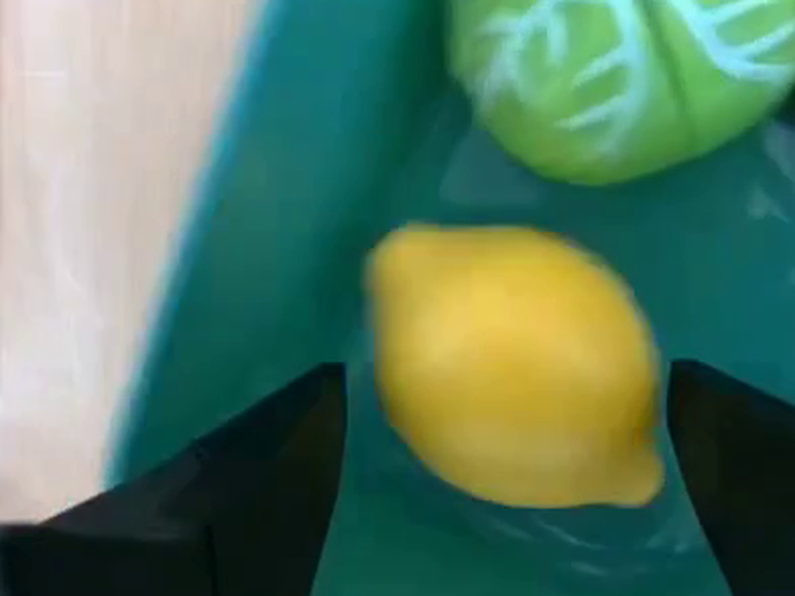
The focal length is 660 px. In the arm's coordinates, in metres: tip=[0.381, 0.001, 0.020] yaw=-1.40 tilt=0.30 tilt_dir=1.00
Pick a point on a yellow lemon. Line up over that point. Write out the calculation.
Yellow lemon: at (513, 365)
Where the gripper would land: (506, 389)
Gap right in the image ~ 0.002 m
Gap up in the image ~ 0.008 m
Image right, in the arm's axes = (cos(yaw), sin(yaw)) = (cos(-1.40), sin(-1.40)) = (0.170, -0.985)
Image up, in the arm's axes = (-sin(yaw), cos(yaw)) = (0.985, 0.170)
Move = gap right * image right + gap up * image up = 0.002 * (0.170, -0.985) + 0.008 * (0.985, 0.170) = (0.008, -0.001) m
New position = tip + move = (0.381, 0.001) + (0.008, -0.001) = (0.389, 0.000) m
Distance to move = sqrt(0.008**2 + (-0.001)**2) = 0.008 m
Lined up before moving (within 0.02 m)? 0.008 < 0.02, so yes
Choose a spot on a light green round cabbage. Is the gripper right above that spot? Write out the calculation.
Light green round cabbage: at (633, 29)
Where the gripper would land: (506, 389)
Gap right in the image ~ 0.017 m
Gap up in the image ~ 0.053 m
Image right, in the arm's axes = (cos(yaw), sin(yaw)) = (cos(-1.40), sin(-1.40)) = (0.170, -0.985)
Image up, in the arm's axes = (-sin(yaw), cos(yaw)) = (0.985, 0.170)
Move = gap right * image right + gap up * image up = 0.017 * (0.170, -0.985) + 0.053 * (0.985, 0.170) = (0.055, -0.008) m
New position = tip + move = (0.381, 0.001) + (0.055, -0.008) = (0.436, -0.007) m
Distance to move = sqrt(0.055**2 + (-0.008)**2) = 0.056 m
Lined up (within 0.02 m)? 0.056 >= 0.02, so no
